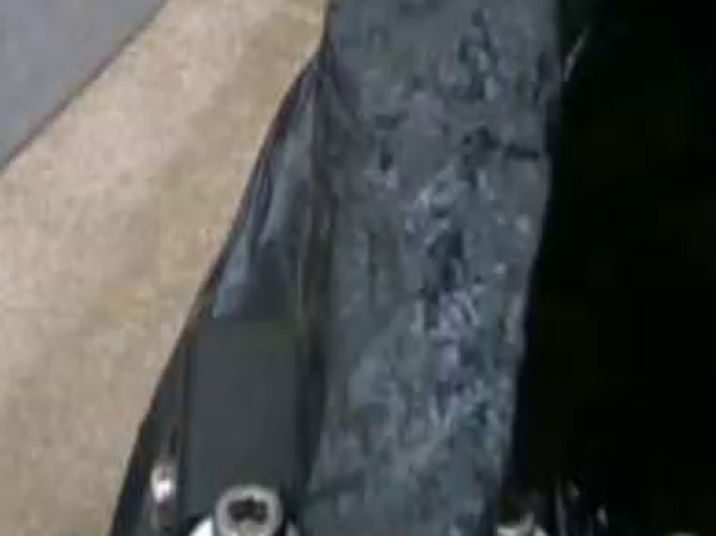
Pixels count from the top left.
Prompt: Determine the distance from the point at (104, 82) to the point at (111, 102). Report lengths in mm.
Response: About 18 mm

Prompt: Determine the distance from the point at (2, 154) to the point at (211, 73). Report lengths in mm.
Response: About 170 mm

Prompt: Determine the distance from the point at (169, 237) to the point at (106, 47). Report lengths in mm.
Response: About 137 mm

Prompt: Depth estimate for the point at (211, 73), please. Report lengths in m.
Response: About 0.690 m

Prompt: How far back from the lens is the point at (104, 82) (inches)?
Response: About 26.1 in

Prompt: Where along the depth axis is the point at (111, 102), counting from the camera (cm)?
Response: About 65.4 cm

